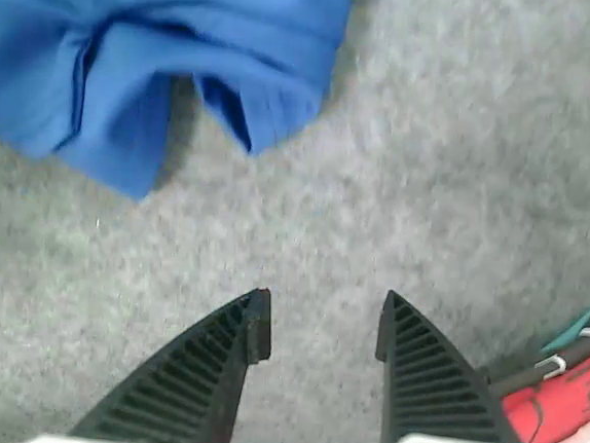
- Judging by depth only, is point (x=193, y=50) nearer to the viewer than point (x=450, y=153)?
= yes
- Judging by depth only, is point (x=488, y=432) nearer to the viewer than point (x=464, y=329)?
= yes
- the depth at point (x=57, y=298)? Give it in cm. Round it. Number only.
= 24
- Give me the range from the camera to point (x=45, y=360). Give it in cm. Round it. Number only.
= 26
